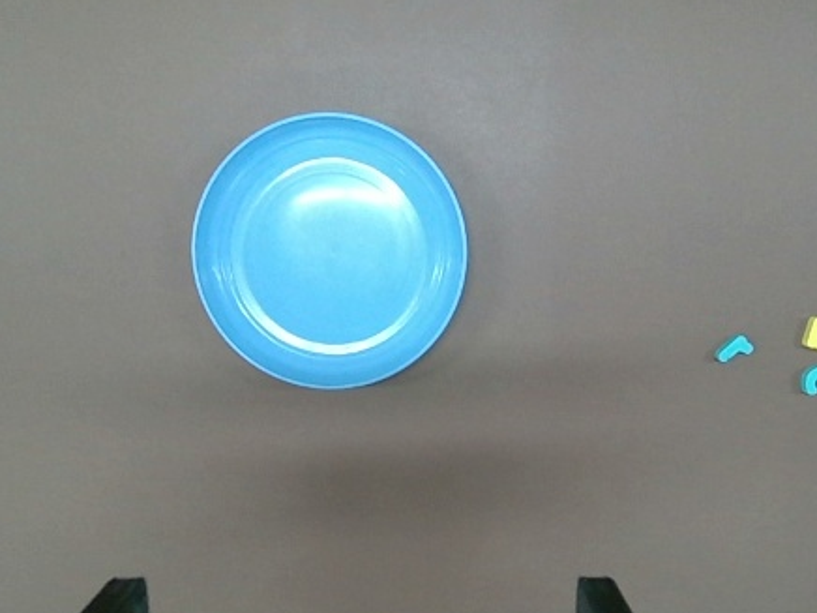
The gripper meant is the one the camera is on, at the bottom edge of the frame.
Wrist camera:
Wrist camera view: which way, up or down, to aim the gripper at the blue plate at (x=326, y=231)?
up

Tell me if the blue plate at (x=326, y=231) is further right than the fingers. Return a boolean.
false

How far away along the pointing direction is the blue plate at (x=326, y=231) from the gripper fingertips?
15.1 inches

